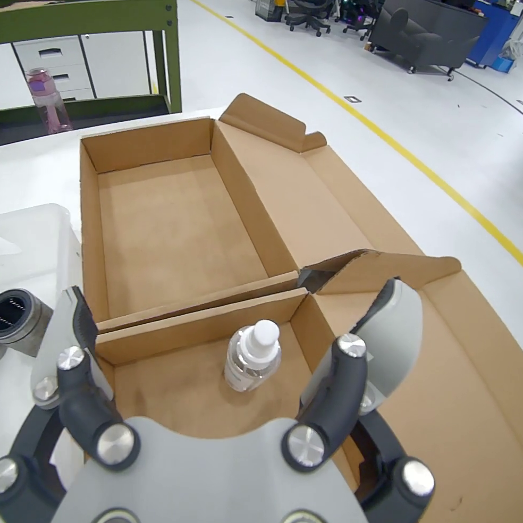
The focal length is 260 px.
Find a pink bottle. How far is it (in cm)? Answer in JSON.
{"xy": [45, 99], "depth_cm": 66.2}
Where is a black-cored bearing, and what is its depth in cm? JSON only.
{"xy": [10, 315], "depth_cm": 25.1}
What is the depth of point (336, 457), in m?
0.234
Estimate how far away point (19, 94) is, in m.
1.911
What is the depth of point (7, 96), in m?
1.889
